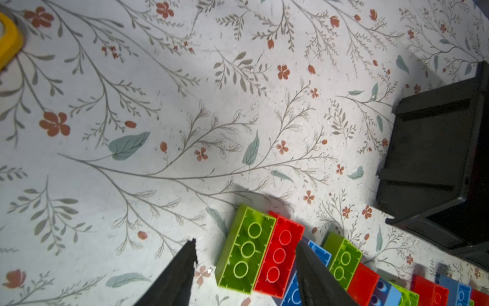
the red lego at pixel (279, 259) depth estimate: 15.7 cm
hand-cam up/down offset from the gripper axis to the red lego at pixel (279, 259): 6.5 cm down
approach-axis distance from fingertips to the black container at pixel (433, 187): 7.5 cm
the black container side relative to gripper (left/right): right
L/R offset from the fingertips to the red lego at pixel (279, 259): 3.2 cm right
